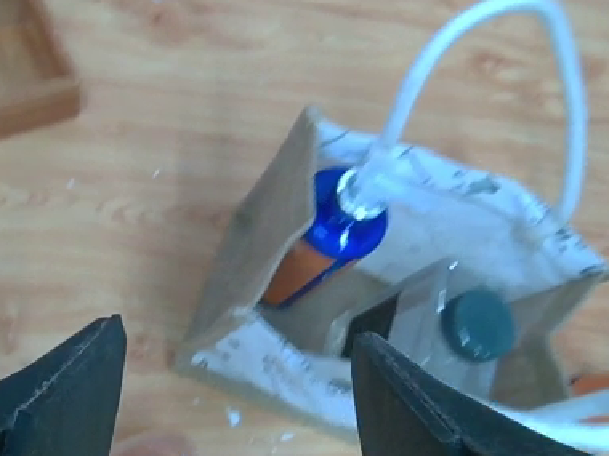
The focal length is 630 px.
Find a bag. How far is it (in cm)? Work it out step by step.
Pixel: (459, 212)
Edge pixels: (279, 150), (603, 281)
Span in the image = √((603 − 279)² + (281 − 150)²) = 349 px
Physical span ≈ 20.4 cm
Depth = focal length × physical span / span in the image = 630 × 20.4 / 349 = 36.8 cm
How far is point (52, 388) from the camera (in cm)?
10.2
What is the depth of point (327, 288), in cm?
48.4
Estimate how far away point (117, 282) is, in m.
0.45
